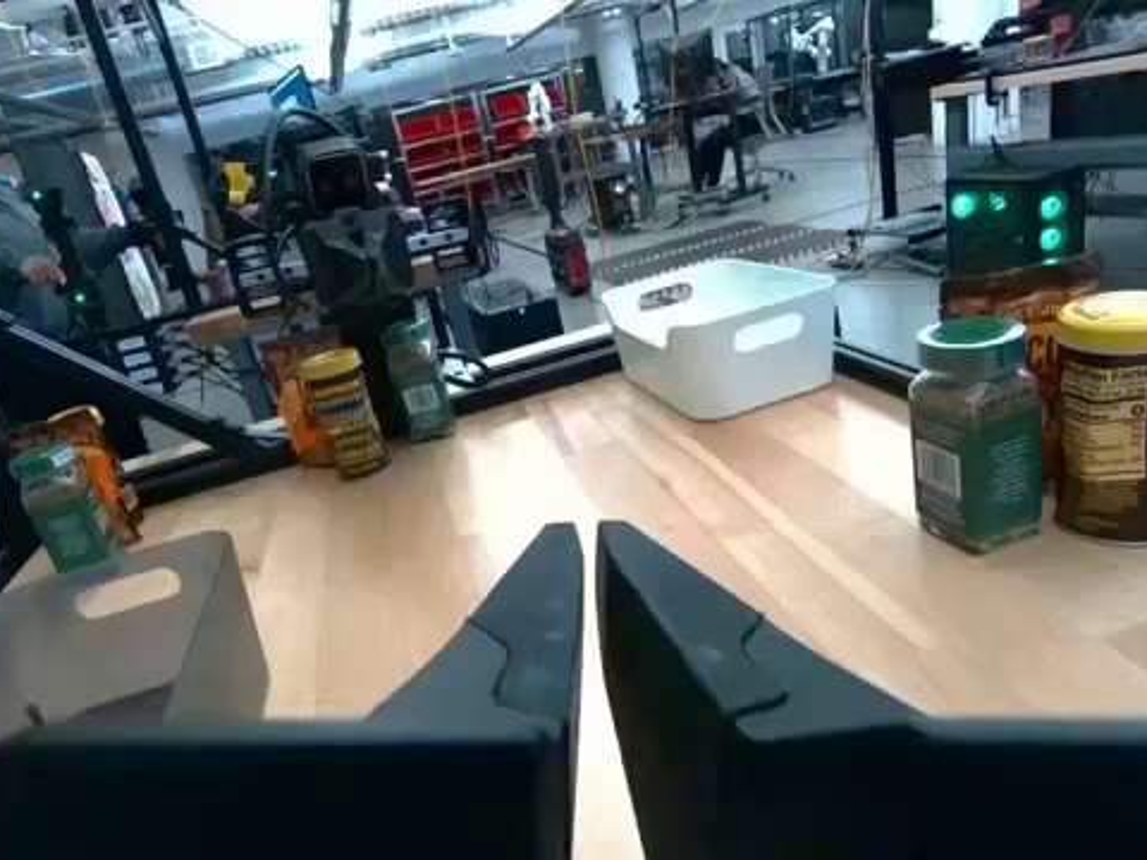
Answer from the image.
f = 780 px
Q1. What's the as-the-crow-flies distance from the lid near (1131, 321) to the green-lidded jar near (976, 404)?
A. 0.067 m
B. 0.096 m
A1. A.

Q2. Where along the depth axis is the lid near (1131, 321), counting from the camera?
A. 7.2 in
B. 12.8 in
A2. B.

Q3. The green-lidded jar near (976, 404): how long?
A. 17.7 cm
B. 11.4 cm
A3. B.

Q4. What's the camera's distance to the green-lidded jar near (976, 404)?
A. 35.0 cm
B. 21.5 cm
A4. A.

